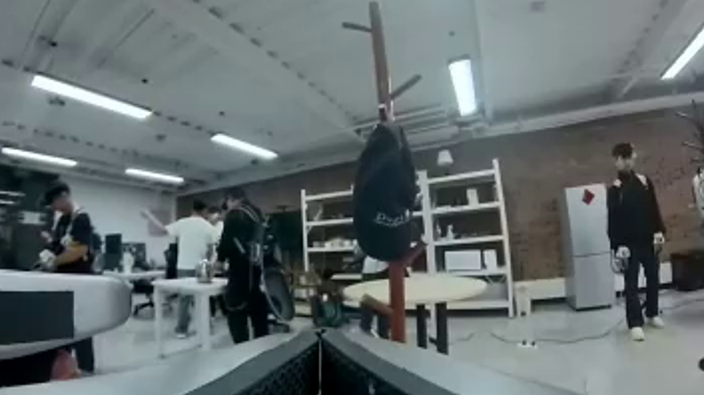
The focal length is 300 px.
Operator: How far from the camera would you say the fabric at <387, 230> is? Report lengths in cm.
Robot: Approximately 56.3 centimetres.
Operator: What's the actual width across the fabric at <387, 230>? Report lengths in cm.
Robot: 11.9 centimetres
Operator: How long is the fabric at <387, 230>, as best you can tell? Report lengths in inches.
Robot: I'd say 10.7 inches.
